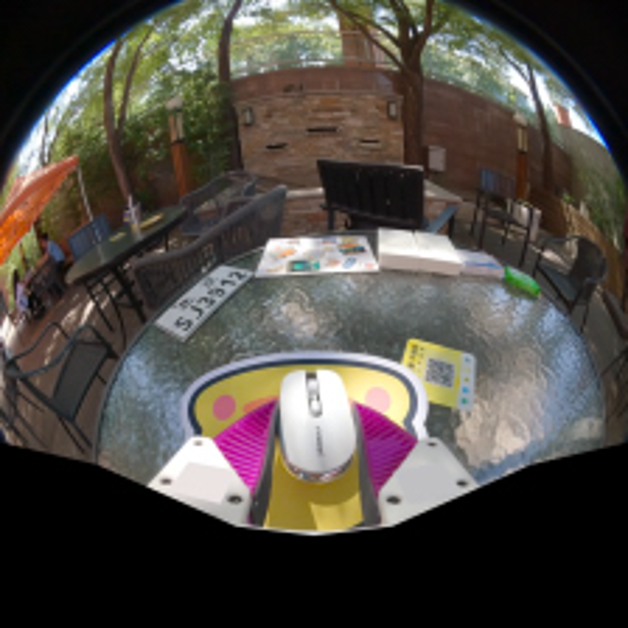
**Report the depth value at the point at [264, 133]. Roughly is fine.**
~301 cm

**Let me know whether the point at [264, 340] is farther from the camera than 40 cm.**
No

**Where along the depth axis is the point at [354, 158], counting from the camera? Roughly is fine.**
~329 cm

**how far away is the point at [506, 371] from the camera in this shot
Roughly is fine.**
~22 cm

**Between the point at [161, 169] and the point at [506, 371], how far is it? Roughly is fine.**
~428 cm

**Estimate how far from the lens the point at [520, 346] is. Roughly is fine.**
~25 cm

